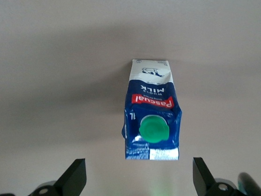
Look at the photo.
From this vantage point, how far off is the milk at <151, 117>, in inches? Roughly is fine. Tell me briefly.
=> From where the picture was taken, the milk at <151, 117> is about 9 in away.
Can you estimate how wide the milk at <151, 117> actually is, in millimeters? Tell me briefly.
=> The span of the milk at <151, 117> from edge to edge is 69 mm.
